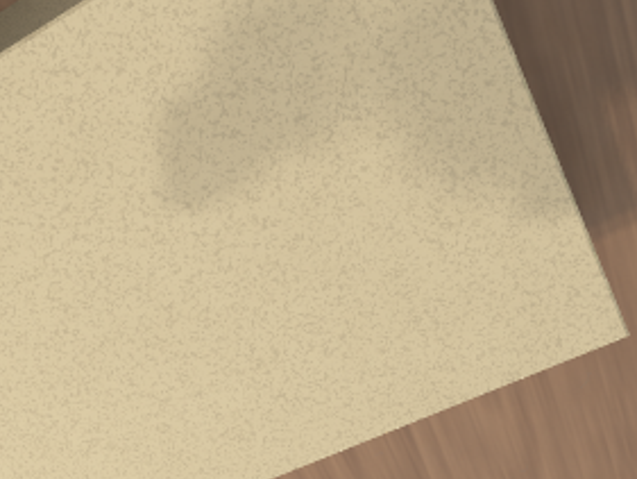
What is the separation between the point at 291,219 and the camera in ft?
0.68

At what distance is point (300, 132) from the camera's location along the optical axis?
197mm

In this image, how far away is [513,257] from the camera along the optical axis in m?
0.22

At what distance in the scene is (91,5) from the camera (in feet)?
0.59

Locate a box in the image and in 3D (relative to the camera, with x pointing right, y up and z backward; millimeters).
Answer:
(180, 209), at (-31, 7, -203)

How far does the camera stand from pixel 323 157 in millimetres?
200
